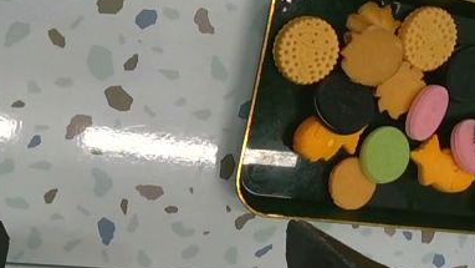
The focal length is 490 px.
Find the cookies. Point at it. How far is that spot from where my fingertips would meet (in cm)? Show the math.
Where the fingertips would meet: at (144, 229), depth ≈ 14.8 cm
Cookies: at (387, 107), depth ≈ 36.7 cm
Forward = object depth - fingertip depth = 36.7 - 14.8 = 21.9 cm
Right of the fingertips ≈ 17.3 cm
Down from the fingertips ≈ -5.5 cm
Total distance = √(forward² + right² + down²) = √(21.9² + 17.3² + (-5.5)²) = 28.4 cm
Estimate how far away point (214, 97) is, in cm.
35.4
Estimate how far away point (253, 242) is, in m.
0.391
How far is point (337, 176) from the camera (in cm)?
37.7
